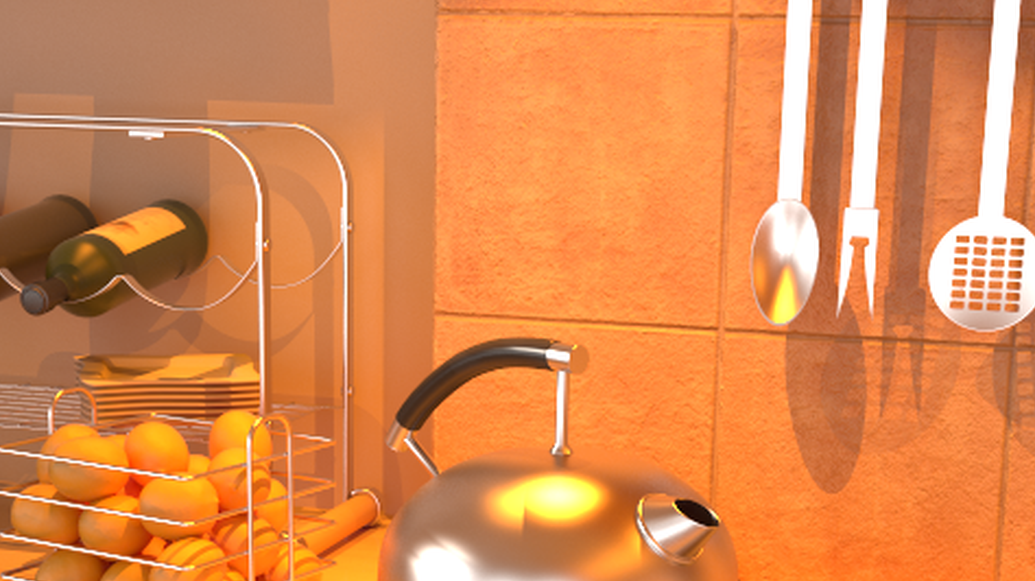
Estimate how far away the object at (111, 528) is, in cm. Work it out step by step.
Edges: (79, 536), (153, 536)
Physical span ≈ 5.7 cm
Span in the image = 153 - 79 = 74 px
Focal length ≈ 1940 px
Depth = focal length · physical span / span in the image = 1940 · 5.7 / 74 = 149.4 cm
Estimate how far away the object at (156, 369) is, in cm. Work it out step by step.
Edges: (76, 370), (257, 368)
Physical span ≈ 16.5 cm
Span in the image = √((257 - 76)² + (370 - 368)²) = 181 px
Depth = focal length · physical span / span in the image = 1940 · 16.5 / 181 = 176.9 cm
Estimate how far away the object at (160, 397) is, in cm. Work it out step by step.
Edges: (81, 387), (259, 388)
Physical span ≈ 16.4 cm
Span in the image = √((259 - 81)² + (388 - 387)²) = 178 px
Depth = focal length · physical span / span in the image = 1940 · 16.4 / 178 = 178.7 cm
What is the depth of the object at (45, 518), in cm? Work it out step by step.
Edges: (10, 514), (80, 514)
Physical span ≈ 5.5 cm
Span in the image = 80 - 10 = 70 px
Depth = focal length · physical span / span in the image = 1940 · 5.5 / 70 = 152.4 cm
